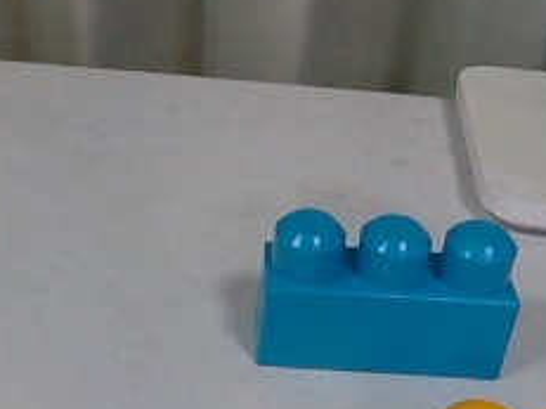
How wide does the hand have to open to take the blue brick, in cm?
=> 6.3
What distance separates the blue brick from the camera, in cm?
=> 35.2
